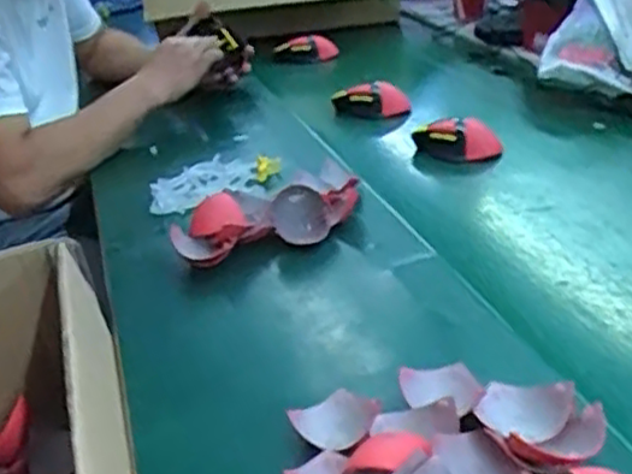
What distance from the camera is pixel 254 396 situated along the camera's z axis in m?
0.588

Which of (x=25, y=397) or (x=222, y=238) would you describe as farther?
(x=222, y=238)

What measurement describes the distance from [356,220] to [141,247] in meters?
0.232

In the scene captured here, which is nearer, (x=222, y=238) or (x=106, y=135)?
(x=222, y=238)

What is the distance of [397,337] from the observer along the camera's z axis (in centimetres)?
63.3

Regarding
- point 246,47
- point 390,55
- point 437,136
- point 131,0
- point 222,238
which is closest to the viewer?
point 222,238

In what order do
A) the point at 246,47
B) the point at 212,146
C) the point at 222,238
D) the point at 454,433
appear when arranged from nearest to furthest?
the point at 454,433
the point at 222,238
the point at 212,146
the point at 246,47

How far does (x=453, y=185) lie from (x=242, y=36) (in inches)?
19.33

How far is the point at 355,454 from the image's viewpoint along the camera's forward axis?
502 millimetres

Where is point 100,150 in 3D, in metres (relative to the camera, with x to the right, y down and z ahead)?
(-0.301, -0.120, 1.137)

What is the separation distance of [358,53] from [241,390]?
3.353 feet

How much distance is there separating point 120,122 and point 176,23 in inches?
11.10

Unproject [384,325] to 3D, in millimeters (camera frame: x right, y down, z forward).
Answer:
(56, 72, 648)

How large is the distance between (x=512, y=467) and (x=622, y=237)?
0.325m

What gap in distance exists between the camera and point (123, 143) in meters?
1.134

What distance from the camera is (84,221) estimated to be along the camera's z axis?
134.0 cm

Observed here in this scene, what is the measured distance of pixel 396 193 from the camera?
0.976m

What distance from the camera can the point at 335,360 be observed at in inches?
24.53

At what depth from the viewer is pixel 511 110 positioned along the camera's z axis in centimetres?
123.2

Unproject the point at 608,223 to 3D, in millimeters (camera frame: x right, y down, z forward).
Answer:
(283, -13, 767)

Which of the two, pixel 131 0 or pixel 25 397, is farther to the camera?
pixel 131 0

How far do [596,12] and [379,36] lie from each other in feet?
1.787

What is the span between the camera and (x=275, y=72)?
1370 mm
